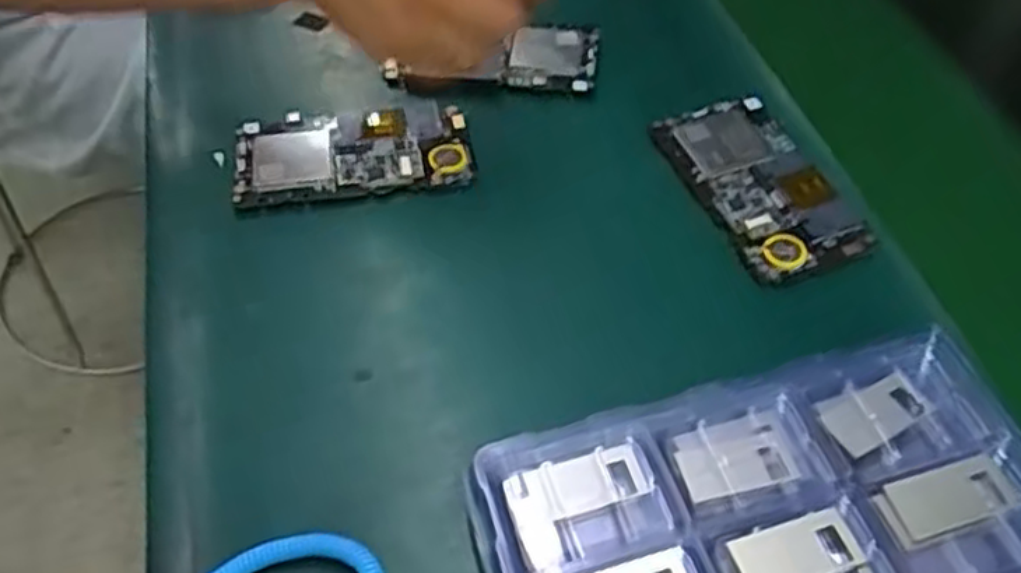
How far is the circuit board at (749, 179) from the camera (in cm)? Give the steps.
Opposite edges: (704, 107), (824, 270)
True size ≈ 10.6 cm
Size in pixels = √((824 − 704)² + (270 − 107)²) = 202 px
Focal length ≈ 920 px
Depth = focal length × true size / size in pixels = 920 × 10.6 / 202 = 48.3 cm
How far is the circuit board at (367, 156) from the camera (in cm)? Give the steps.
Opposite edges: (235, 166), (470, 141)
True size ≈ 12.8 cm
Size in pixels = √((470 − 235)² + (166 − 141)²) = 236 px
Depth = focal length × true size / size in pixels = 920 × 12.8 / 236 = 49.9 cm
